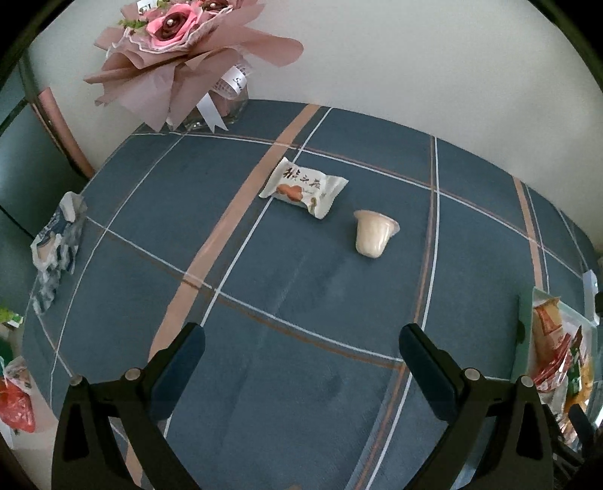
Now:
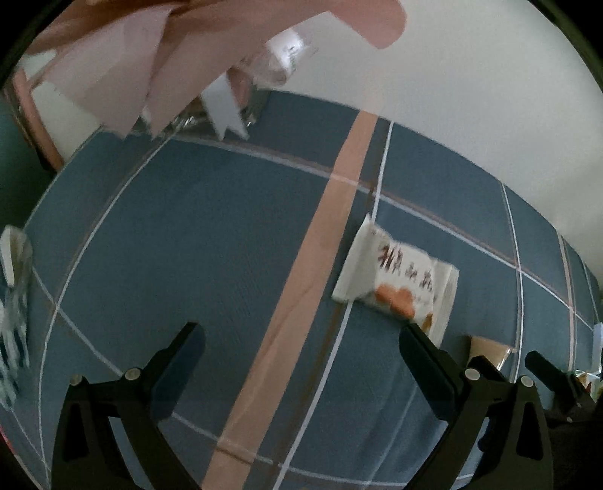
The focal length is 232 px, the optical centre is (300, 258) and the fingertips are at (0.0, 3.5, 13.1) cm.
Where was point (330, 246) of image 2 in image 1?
[263, 176]
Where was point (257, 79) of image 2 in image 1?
[224, 97]
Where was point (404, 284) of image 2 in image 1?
[297, 184]
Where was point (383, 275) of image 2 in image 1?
[283, 180]
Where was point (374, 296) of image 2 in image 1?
[278, 191]
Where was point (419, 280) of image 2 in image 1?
[310, 183]
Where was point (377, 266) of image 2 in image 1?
[281, 177]
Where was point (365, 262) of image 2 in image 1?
[277, 177]
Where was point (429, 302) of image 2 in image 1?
[315, 193]
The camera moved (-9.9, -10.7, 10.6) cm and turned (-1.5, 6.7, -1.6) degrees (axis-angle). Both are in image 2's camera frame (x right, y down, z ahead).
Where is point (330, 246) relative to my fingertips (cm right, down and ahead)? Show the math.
Same point in image 1: (263, 176)
Lens distortion: small
With the camera's turn undone = (263, 176) rotated by (1.5, -6.7, 1.6) degrees = (237, 165)
Parallax in x = 237 - 330 = -93 px
Pixels from centre = 237 - 300 = -63 px
Depth = (focal length * move right - pixels from centre * move ahead) / parallax = (232 * (-9.9) - (-63) * 10.6) / (-93) = (-2296.8 - (-667.8)) / (-93) = -1629 / (-93) = 17.5 cm
Right of the camera = (x - centre x) * depth / focal length = (330 - 300) * 17.5 / 232 = 2.3 cm
Down from the camera = (y - centre y) * depth / focal length = (246 - 258) * 17.5 / 232 = -0.9 cm
Offset = (right, down, depth) - fingertips = (2.3, -0.9, 17.5) - (0.0, 3.5, 13.1) = (2.3, -4.4, 4.4) cm
Between the fingers? no
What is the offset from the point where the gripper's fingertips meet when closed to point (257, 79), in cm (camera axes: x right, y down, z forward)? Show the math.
Same point in image 1: (224, 97)
Lens distortion: too large to triangulate
Depth ≈ 13.2 cm
Right of the camera ≈ -3.1 cm
Down from the camera ≈ -13.3 cm
Offset = (right, down, depth) - fingertips = (-3.1, -13.3, 13.2) - (0.0, 3.5, 13.1) = (-3.1, -16.8, 0.1) cm
Between the fingers? no
